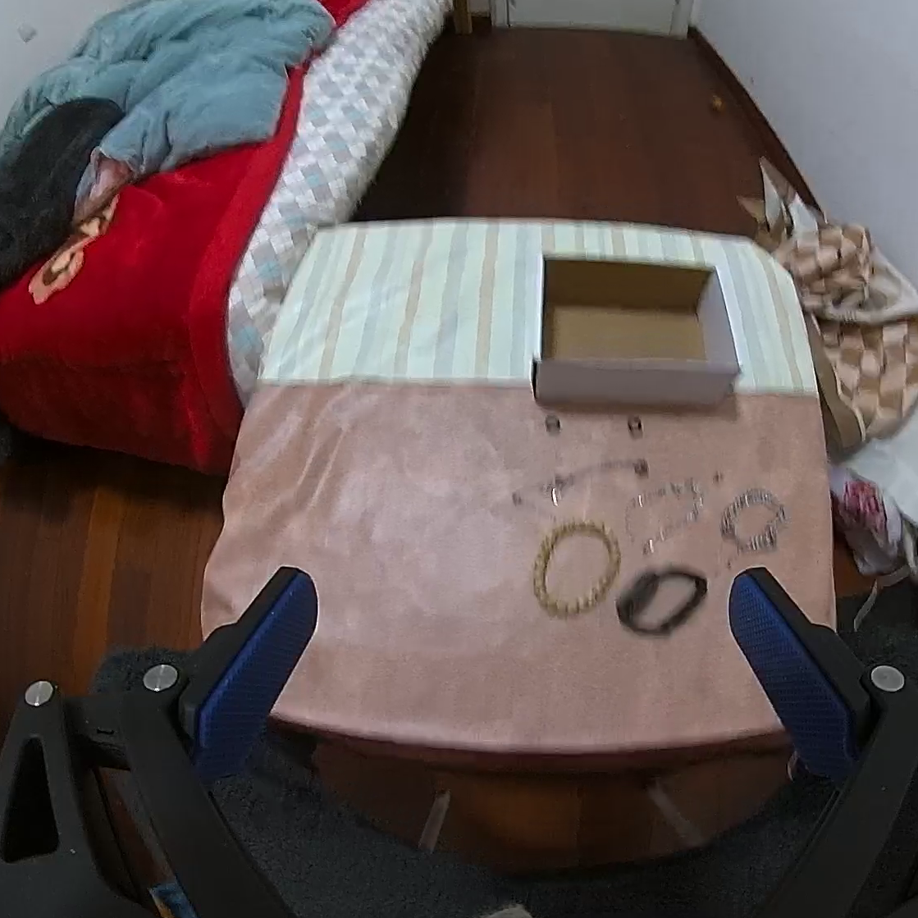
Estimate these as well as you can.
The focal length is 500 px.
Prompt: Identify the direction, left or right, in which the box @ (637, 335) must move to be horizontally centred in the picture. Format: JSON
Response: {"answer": "left"}

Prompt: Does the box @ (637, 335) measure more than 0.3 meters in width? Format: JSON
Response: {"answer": false}

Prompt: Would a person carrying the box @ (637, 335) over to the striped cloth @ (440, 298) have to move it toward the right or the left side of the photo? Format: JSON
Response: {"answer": "left"}

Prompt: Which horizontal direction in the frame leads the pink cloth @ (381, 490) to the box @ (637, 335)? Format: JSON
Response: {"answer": "right"}

